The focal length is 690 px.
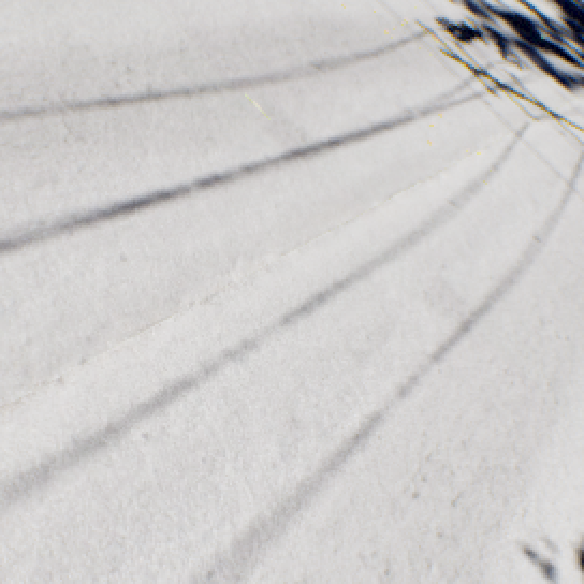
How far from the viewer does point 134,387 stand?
14.8ft

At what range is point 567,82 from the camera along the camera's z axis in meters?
19.5

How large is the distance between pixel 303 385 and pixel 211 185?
2260 mm

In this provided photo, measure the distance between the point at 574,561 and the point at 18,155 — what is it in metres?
5.85

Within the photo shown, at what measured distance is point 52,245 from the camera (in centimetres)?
491

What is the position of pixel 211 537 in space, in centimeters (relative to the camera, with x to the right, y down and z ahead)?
(-51, 153, 412)

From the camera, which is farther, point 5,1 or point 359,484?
point 5,1

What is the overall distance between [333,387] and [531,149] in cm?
944

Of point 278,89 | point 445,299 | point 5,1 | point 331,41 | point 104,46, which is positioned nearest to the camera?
point 5,1

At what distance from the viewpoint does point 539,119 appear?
610 inches

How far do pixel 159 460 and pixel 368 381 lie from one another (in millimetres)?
2417

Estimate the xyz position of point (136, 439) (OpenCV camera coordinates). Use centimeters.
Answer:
(-101, 95, 426)

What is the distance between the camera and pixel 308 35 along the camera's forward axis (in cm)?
1077

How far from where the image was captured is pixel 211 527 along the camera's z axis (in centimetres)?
417

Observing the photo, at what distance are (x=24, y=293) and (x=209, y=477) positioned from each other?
176 cm

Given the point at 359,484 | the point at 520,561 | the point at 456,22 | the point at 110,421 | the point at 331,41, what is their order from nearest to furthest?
1. the point at 110,421
2. the point at 359,484
3. the point at 520,561
4. the point at 331,41
5. the point at 456,22

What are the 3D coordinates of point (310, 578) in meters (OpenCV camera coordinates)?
(0.10, 1.88, 4.38)

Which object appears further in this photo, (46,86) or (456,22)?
(456,22)

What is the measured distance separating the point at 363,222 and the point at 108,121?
10.1ft

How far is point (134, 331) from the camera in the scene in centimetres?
485

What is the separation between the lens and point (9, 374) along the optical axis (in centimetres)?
399

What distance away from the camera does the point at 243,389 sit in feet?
16.8

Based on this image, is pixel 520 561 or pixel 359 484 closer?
pixel 359 484
